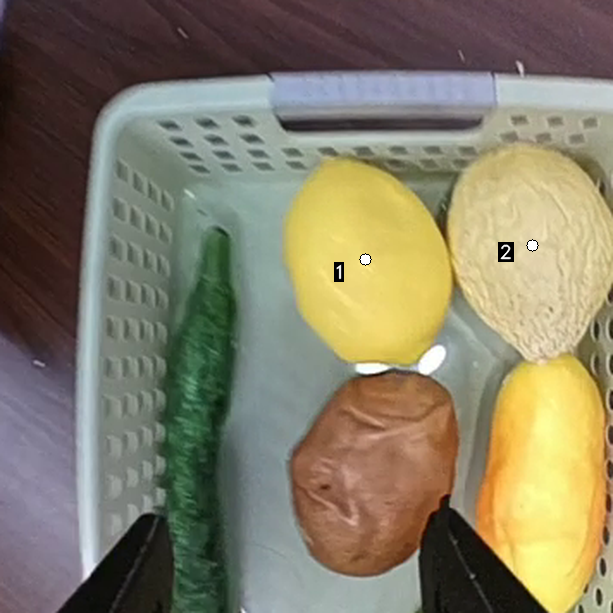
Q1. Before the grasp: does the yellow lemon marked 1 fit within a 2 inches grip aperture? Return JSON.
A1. {"result": false}

